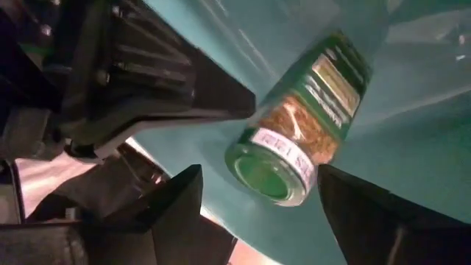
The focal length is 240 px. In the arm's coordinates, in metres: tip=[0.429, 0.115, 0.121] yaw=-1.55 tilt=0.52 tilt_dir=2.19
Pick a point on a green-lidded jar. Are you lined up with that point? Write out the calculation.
Green-lidded jar: pixel (299, 140)
Where the gripper would land: (264, 173)
Gap right in the picture: about 0.010 m
Gap up in the picture: about 0.018 m
Picture right, in the arm's axes = (cos(yaw), sin(yaw)) = (cos(-1.55), sin(-1.55)) = (0.021, -1.000)
Picture up, in the arm's axes = (-sin(yaw), cos(yaw)) = (1.000, 0.021)
Move = gap right * picture right + gap up * picture up = 0.010 * (0.021, -1.000) + 0.018 * (1.000, 0.021) = (0.018, -0.010) m
Target = tip + move = (0.429, 0.115) + (0.018, -0.010) = (0.447, 0.105) m
Distance to move = sqrt(0.018^2 + (-0.010)^2) = 0.021 m
Lined up (within 0.02 m)? 0.021 >= 0.02, so no
